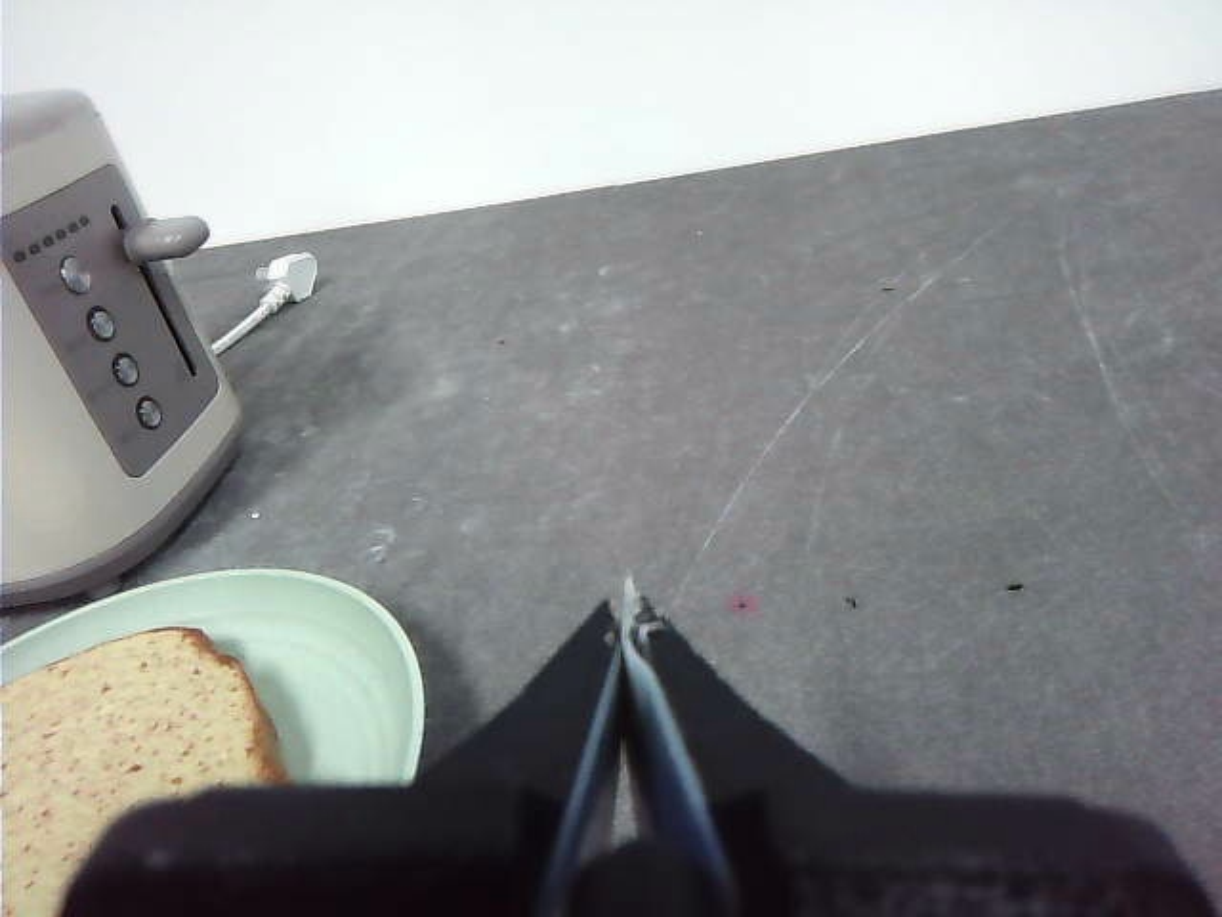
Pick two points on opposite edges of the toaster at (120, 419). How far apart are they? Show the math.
Actual size ~ 17.9 cm
Edges: (120, 157), (120, 574)
Apparent size = 574 - 157 = 417 px
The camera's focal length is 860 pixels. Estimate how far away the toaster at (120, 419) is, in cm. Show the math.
Distance from the camera = focal length * actual size / apparent size = 860 * 17.9 / 417 = 36.9 cm
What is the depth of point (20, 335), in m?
0.31
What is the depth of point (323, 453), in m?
0.45
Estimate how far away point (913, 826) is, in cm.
5.5
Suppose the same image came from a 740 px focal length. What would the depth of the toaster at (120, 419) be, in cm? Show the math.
Distance from the camera = focal length * actual size / apparent size = 740 * 17.9 / 417 = 31.8 cm
